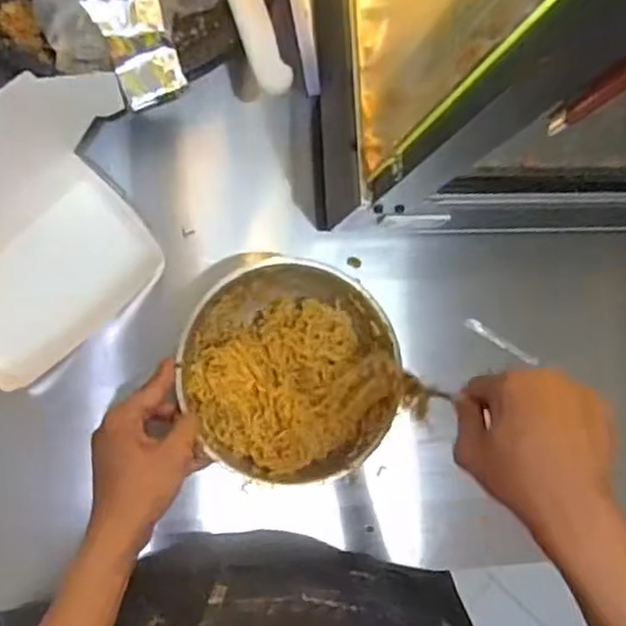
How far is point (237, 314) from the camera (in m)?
0.574
